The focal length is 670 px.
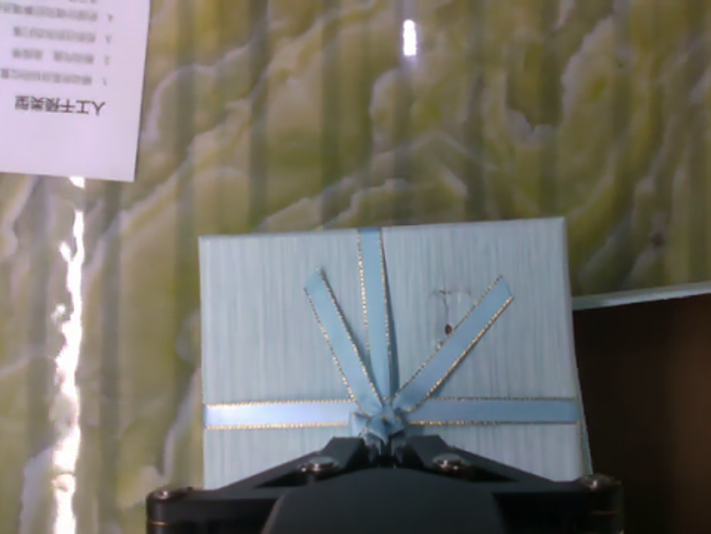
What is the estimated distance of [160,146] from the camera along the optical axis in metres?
0.371

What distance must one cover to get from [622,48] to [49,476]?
1.258ft

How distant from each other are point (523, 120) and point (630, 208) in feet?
0.242

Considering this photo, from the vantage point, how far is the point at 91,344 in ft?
1.219

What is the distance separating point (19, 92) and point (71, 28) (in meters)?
0.045

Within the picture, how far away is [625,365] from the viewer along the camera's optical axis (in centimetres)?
34.0

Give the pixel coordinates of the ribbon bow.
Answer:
(387, 420)

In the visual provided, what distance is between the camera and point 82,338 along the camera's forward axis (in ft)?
1.220

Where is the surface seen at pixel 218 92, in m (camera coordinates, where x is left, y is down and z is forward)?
(0.074, -0.095, 0.369)

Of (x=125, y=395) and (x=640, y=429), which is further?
(x=125, y=395)

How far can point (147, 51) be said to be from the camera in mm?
373

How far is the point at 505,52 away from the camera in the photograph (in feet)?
1.172

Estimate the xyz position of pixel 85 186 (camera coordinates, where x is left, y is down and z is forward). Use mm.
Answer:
(146, -44, 374)

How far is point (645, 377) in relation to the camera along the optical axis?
1.114ft

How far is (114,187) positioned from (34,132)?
0.053 m

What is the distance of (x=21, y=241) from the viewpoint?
37.6 cm

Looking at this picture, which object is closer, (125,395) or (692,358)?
(692,358)
